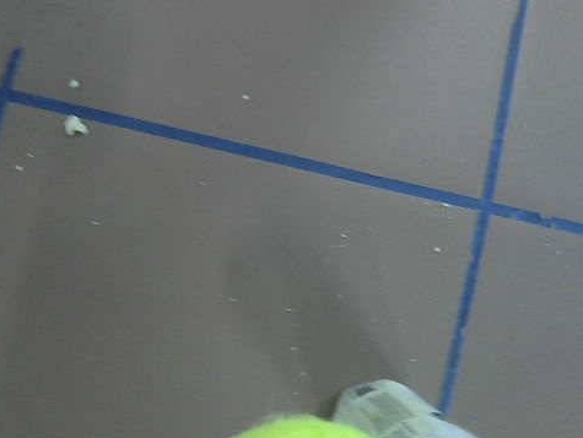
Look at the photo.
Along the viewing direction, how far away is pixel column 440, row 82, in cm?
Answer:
About 48.3 centimetres.
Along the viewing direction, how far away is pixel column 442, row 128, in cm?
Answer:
About 48.1 centimetres.
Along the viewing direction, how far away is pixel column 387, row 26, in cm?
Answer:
About 48.0 centimetres.
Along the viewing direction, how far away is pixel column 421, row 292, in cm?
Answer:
About 47.1 centimetres.
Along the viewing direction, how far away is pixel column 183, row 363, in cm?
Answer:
About 44.3 centimetres.
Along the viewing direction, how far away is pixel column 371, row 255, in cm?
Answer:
About 46.7 centimetres.
